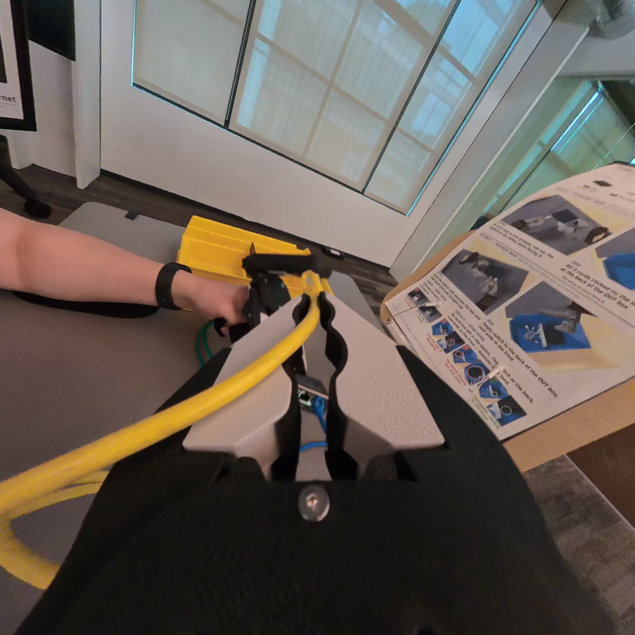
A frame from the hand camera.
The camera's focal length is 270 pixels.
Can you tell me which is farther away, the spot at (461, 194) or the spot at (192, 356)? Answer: The spot at (461, 194).
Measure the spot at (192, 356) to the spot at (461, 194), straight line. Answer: 3.48 m.
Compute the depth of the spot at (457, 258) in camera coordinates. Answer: 0.46 m.
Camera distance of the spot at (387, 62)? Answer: 2.42 m.
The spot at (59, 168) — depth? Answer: 2.06 m.
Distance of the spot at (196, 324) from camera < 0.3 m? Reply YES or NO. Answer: NO.
